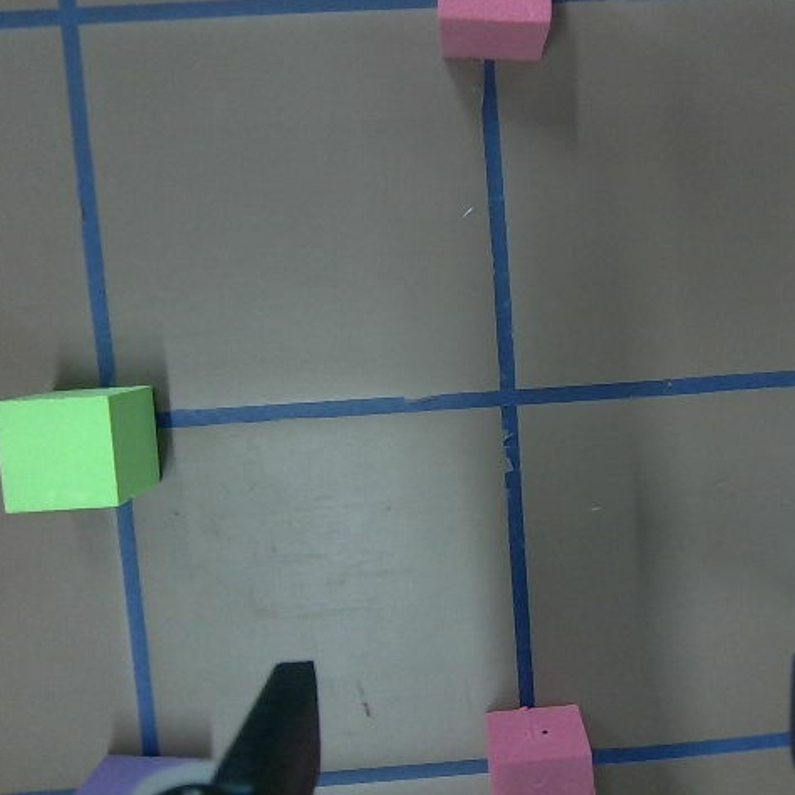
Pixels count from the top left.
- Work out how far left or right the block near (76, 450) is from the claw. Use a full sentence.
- The side-to-side move that centers the gripper on the block near (76, 450) is 23.4 centimetres to the left.
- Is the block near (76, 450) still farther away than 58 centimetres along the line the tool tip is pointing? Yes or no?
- No.
